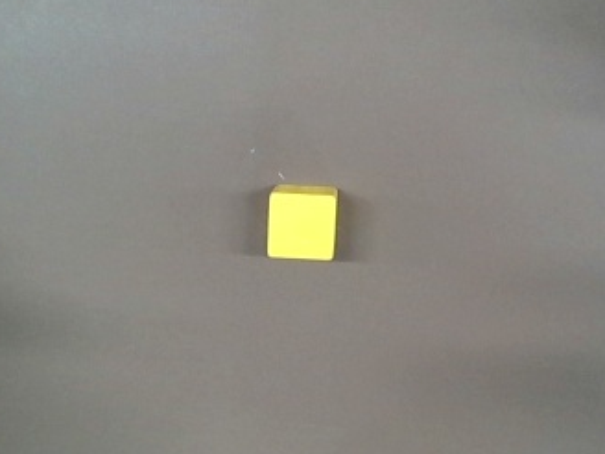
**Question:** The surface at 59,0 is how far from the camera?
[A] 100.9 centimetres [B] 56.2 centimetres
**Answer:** B

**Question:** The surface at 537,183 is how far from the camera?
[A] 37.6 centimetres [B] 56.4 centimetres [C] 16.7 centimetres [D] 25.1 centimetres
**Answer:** B

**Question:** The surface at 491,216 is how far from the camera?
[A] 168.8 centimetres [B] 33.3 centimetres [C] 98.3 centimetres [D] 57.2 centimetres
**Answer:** D

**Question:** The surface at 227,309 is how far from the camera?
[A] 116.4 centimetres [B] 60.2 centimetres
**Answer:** B

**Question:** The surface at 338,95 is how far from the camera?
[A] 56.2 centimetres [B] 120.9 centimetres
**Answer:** A

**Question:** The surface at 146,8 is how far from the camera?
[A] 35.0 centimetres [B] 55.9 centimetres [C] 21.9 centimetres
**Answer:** B

